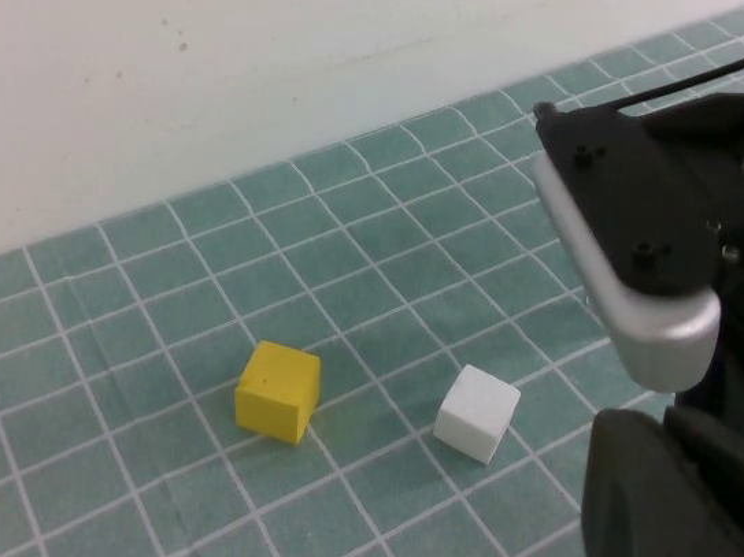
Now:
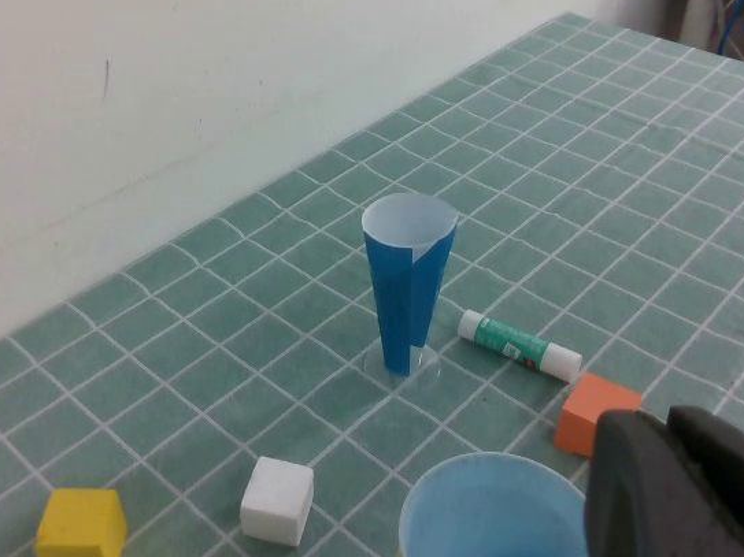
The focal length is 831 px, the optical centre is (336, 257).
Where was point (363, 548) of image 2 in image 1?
[557, 486]
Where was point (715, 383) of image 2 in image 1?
out of view
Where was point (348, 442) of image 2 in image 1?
[557, 374]
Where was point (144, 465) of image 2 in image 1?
[343, 341]
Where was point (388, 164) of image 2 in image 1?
[649, 89]
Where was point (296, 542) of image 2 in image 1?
[487, 460]
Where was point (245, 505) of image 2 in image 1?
[445, 408]
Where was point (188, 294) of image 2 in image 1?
[410, 181]
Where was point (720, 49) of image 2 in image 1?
out of view
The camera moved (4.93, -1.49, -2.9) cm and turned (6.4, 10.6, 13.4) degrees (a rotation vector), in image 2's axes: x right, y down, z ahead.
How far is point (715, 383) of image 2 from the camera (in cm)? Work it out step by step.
Same point in image 1: out of view, so can't triangulate
Estimated depth ≈ 56.2 cm
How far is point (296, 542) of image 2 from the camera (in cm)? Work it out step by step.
Same point in image 1: (487, 460)
Lens distortion: small
Without the rotation = (487, 460) rotated by (-6.4, -10.6, -13.4) degrees = (389, 532)
Disparity in x = 389 - 296 = 93 px
Pixels from centre = 389 - 336 = 53 px
Depth = (focal length · move right - pixels from centre · move ahead) / disparity = (831 · 4.93 - 53 · (-2.9)) / 93 = (4096.83 - (-153.7)) / 93 = 4250.53 / 93 = 45.7 cm
